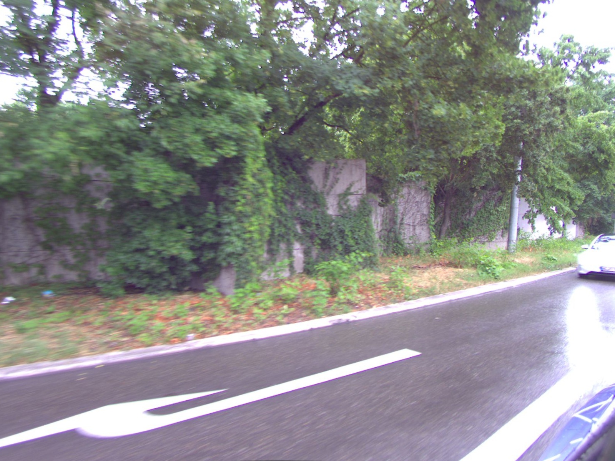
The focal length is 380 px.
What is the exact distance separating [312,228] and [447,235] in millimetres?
8943

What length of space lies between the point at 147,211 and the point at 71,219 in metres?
2.69

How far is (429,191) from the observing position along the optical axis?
1477 centimetres

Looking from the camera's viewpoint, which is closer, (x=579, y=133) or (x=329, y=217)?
(x=329, y=217)

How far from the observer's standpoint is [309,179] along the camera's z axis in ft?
35.0

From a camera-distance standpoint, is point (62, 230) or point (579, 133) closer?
point (62, 230)

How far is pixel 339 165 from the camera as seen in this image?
1106cm

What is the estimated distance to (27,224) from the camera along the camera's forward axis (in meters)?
7.47

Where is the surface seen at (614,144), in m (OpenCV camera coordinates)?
(17.13, -4.65, 22.62)

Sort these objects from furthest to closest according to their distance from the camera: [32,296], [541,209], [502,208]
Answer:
1. [541,209]
2. [502,208]
3. [32,296]

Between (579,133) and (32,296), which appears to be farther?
(579,133)

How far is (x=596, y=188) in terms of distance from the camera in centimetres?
2886

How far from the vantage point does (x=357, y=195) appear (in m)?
11.1

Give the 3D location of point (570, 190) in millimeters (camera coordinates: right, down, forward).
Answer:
(15237, -2225, 23319)

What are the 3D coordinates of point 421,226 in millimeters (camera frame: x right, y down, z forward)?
(4282, -148, 14836)

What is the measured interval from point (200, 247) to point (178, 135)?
2536 millimetres

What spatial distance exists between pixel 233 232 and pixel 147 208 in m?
1.63

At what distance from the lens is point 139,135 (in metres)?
6.13

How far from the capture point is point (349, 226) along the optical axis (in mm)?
10549

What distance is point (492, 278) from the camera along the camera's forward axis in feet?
35.6

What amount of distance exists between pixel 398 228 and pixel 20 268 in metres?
11.8

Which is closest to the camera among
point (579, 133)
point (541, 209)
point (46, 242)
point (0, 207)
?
point (0, 207)

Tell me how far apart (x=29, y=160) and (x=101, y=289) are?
251 centimetres
